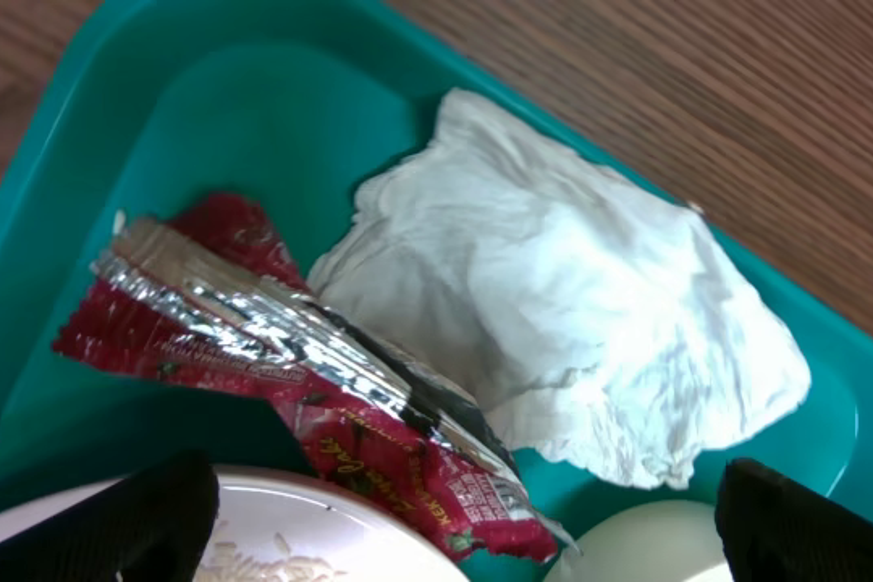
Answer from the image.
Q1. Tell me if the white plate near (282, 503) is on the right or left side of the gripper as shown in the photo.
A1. left

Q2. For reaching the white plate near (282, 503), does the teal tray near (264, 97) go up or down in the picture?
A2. down

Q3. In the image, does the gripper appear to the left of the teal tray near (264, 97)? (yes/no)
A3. no

